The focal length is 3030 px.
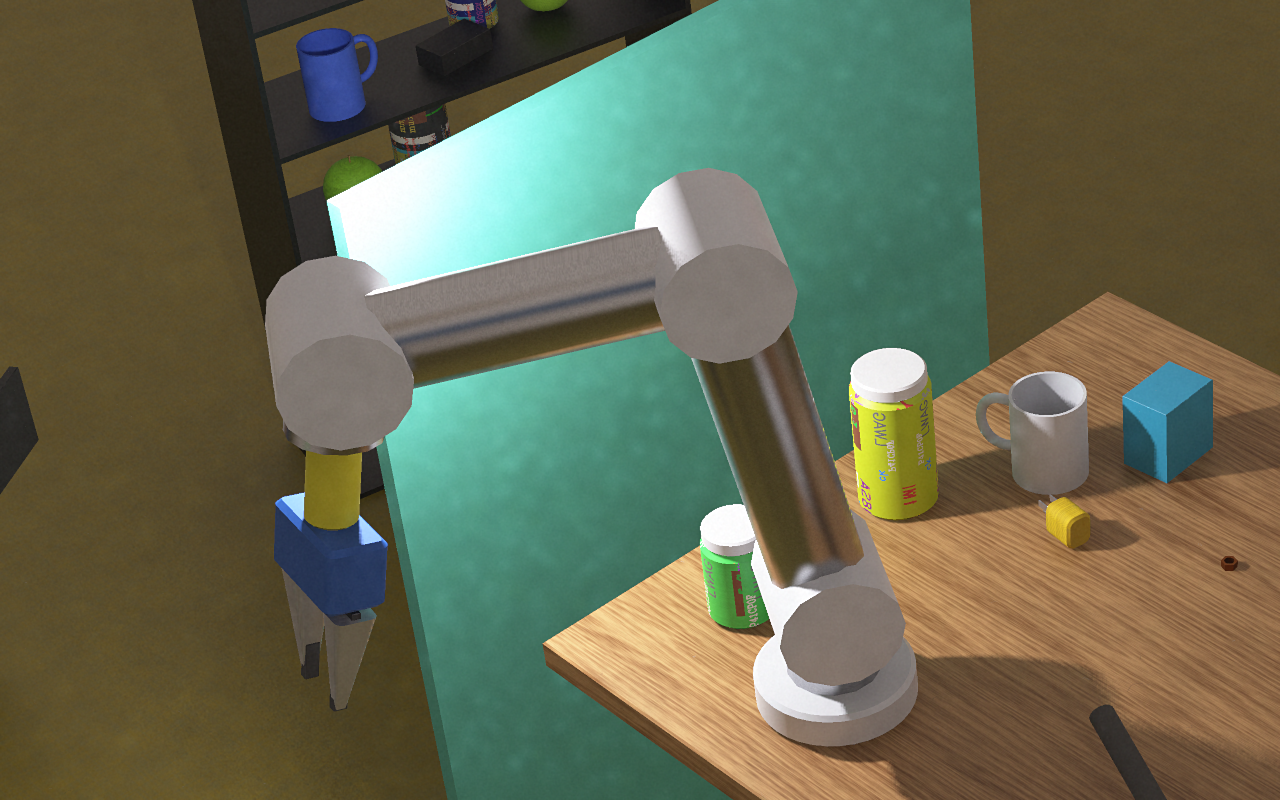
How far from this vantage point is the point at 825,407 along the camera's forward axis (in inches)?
124.39

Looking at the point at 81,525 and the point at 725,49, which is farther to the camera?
the point at 81,525

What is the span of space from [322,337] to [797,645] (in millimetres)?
492

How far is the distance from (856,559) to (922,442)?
28.0 cm

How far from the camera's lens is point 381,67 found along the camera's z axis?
12.918 feet

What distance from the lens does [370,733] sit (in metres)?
3.703

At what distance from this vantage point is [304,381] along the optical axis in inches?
91.41

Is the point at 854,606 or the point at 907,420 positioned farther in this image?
the point at 907,420

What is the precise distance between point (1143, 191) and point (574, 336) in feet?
7.596

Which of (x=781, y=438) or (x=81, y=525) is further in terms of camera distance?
(x=81, y=525)

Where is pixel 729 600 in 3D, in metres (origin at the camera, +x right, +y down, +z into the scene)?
(0.079, 0.177, 2.685)

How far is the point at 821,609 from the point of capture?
2.492 m

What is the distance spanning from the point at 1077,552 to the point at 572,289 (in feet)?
2.145

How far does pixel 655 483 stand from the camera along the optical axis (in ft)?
9.947

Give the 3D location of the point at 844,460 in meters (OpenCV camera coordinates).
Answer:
(0.195, 0.058, 2.895)

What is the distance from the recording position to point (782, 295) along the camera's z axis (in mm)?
2310

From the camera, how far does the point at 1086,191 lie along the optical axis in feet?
14.807
